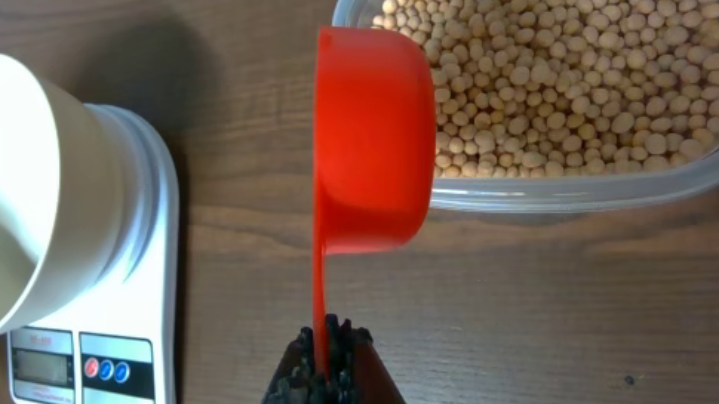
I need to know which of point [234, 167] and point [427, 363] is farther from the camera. Point [234, 167]
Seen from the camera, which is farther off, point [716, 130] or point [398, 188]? Point [716, 130]
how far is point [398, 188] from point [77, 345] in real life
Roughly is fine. 31 cm
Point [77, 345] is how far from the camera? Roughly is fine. 31 cm
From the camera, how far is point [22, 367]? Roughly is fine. 33 cm
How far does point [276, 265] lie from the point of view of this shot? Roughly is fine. 29 cm
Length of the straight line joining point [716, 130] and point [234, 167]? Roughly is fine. 25 cm
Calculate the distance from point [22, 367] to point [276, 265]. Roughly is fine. 22 cm
